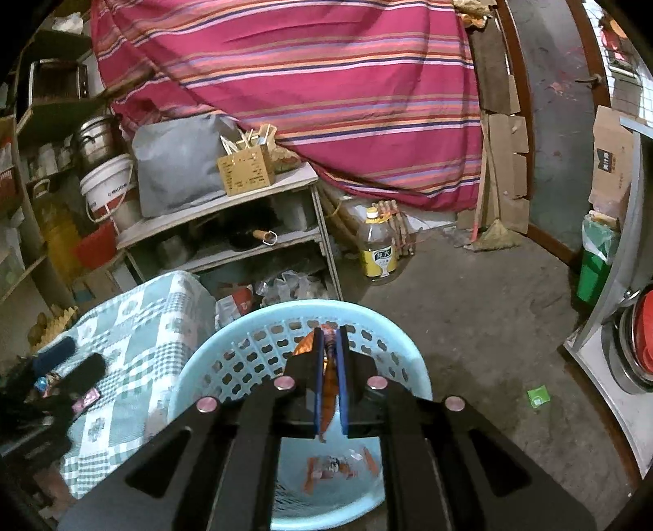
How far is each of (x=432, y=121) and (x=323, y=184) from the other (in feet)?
2.065

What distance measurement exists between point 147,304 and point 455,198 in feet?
4.751

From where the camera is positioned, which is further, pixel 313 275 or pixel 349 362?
pixel 313 275

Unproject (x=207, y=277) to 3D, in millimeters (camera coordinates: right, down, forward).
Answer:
(-528, 38, 1017)

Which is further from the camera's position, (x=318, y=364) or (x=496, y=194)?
(x=496, y=194)

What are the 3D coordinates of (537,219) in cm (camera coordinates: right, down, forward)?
(119.3, -28.0, 104.0)

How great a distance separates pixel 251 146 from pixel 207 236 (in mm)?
463

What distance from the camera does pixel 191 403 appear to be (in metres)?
0.210

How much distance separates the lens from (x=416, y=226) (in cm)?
139.2

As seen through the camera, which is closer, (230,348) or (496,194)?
(230,348)

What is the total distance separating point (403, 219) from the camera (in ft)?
4.127

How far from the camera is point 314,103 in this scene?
879mm

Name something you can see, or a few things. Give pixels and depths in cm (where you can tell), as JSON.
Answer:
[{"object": "oil bottle", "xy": [378, 253], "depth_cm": 103.5}, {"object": "basket", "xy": [245, 327], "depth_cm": 29.0}, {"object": "green scrap", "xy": [538, 395]}, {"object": "wrapper", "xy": [335, 470]}]

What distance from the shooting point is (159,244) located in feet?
2.714

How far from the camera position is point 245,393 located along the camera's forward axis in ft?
0.978

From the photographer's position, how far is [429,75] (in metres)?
0.860

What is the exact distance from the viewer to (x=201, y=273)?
3.243 ft

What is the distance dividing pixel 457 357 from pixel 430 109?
3.553ft
